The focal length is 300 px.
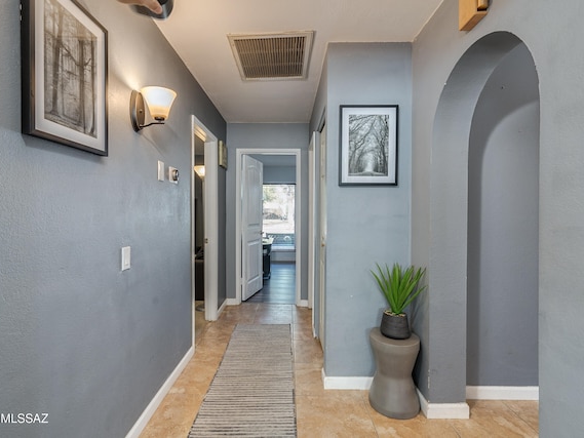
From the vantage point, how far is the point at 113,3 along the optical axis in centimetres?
140

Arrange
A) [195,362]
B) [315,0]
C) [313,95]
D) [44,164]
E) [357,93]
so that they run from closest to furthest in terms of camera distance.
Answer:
[44,164] → [315,0] → [357,93] → [195,362] → [313,95]

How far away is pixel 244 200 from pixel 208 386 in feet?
7.89

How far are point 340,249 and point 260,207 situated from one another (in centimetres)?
268

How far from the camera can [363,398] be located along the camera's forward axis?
6.56ft

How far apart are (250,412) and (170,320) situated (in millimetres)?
819

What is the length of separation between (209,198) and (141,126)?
1.83 m

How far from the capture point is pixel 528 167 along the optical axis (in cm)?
191

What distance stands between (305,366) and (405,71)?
236 centimetres

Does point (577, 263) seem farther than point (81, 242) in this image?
No

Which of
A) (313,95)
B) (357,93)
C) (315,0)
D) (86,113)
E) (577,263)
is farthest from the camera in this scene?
(313,95)

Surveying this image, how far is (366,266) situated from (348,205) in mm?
444

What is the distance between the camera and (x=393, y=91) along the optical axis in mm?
2058

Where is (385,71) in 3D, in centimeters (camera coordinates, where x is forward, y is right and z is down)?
(206, 65, -102)

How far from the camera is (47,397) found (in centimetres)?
102

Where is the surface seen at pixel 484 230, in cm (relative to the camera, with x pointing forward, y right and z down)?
(192, 124, 7)

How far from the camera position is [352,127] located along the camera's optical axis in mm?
2064

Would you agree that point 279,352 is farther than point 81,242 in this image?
Yes

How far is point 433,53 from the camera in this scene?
176 centimetres

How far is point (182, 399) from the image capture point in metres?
1.97

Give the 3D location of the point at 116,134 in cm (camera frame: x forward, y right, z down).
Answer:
(144, -86, -41)

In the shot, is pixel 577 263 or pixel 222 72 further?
pixel 222 72

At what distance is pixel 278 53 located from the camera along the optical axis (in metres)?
2.20
